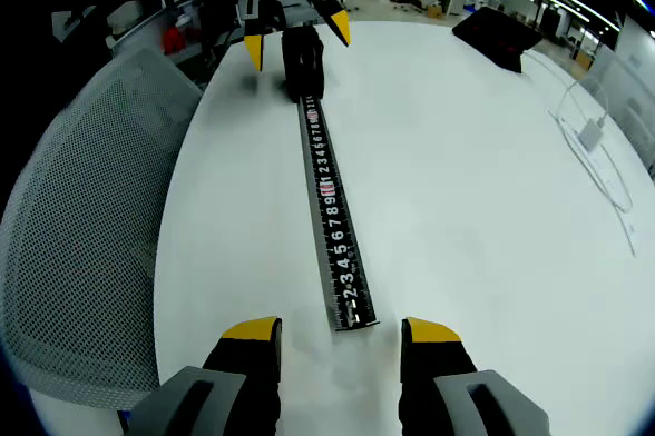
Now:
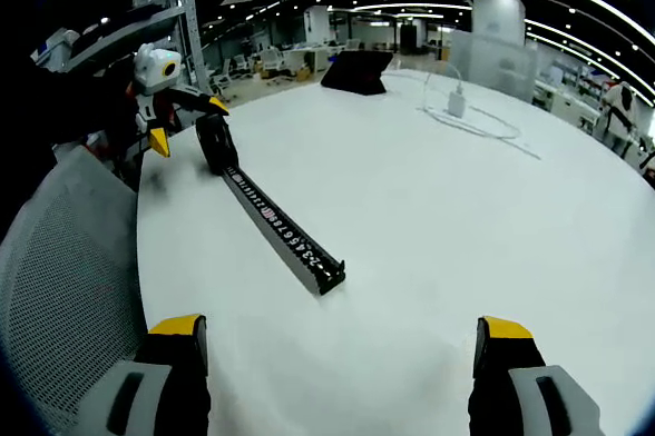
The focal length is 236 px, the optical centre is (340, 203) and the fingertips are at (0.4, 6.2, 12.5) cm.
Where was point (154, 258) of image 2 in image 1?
[189, 185]
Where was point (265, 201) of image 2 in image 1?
[331, 168]
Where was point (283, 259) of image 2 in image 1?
[317, 250]
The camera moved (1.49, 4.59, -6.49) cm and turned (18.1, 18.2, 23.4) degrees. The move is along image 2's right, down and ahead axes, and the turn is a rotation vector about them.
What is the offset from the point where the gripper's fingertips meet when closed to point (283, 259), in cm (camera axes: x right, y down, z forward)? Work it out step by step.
Same point in image 1: (317, 250)
Lens distortion: small
Without the rotation = (317, 250) rotated by (-18.1, -18.2, -23.4) degrees = (273, 366)
Shift in y = 366 - 259 = 107 px
Pixels from centre = 366 - 203 = 163 px
Depth = (focal length · move down - pixels from centre · move ahead) / shift = (236 · 4.59 - 163 · (-6.49)) / 107 = (1083.24 - (-1057.87)) / 107 = 2141.11 / 107 = 20.0 cm
Right of the camera ≈ -5.1 cm
Down from the camera ≈ 5.0 cm
From the fingertips = (right, down, depth) - fingertips = (-5.1, 5.0, 20.0) - (0.4, 6.2, 12.5) = (-5.5, -1.2, 7.5) cm
Would the fingertips close on that exact spot? no
